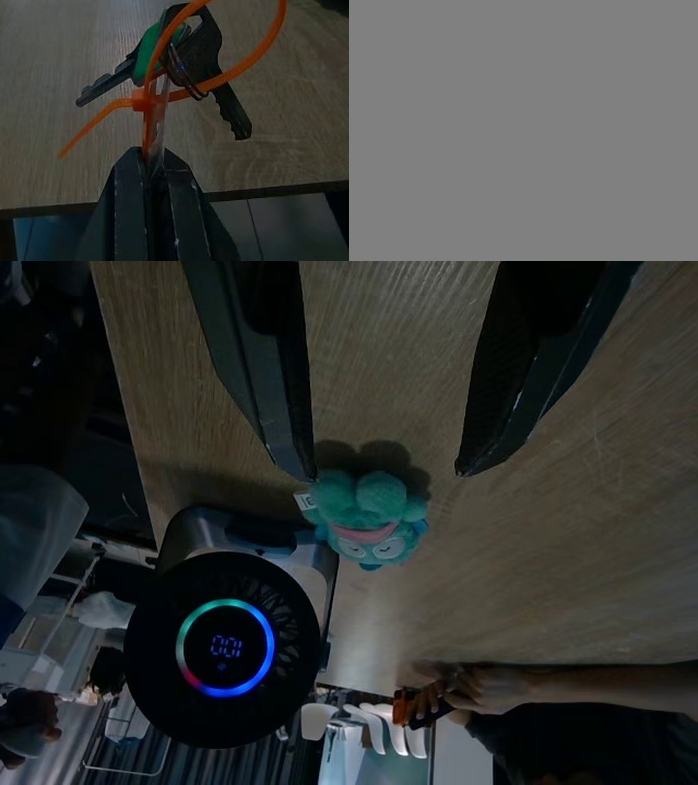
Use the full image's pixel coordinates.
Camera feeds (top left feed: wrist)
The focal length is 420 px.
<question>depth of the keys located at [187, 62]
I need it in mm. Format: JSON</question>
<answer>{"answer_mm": 100}</answer>
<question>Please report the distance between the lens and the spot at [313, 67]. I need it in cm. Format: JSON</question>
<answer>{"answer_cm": 32.4}</answer>
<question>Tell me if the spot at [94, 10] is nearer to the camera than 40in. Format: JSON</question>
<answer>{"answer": true}</answer>
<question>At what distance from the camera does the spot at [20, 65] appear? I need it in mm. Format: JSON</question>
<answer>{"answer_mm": 356}</answer>
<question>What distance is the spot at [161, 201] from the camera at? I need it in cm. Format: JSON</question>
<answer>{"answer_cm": 8.7}</answer>
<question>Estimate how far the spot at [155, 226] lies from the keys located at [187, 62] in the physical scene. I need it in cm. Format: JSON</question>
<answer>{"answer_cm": 3.9}</answer>
